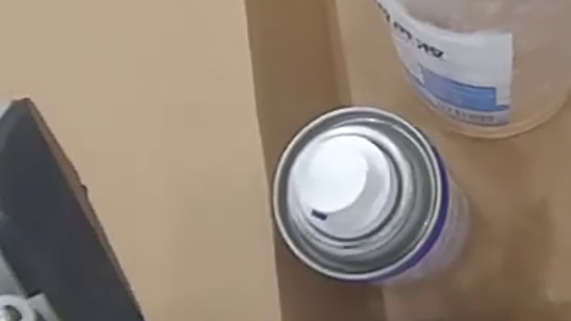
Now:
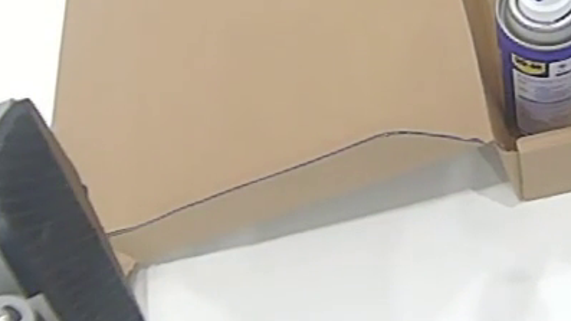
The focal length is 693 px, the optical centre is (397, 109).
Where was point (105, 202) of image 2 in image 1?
out of view
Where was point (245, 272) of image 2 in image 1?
out of view
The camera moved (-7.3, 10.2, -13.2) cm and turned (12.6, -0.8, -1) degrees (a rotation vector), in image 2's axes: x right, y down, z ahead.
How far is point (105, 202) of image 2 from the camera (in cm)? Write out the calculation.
Same point in image 1: out of view, so can't triangulate
Depth ~ 38.0 cm
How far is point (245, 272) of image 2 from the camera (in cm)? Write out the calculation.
Same point in image 1: out of view, so can't triangulate
Depth ~ 36.7 cm
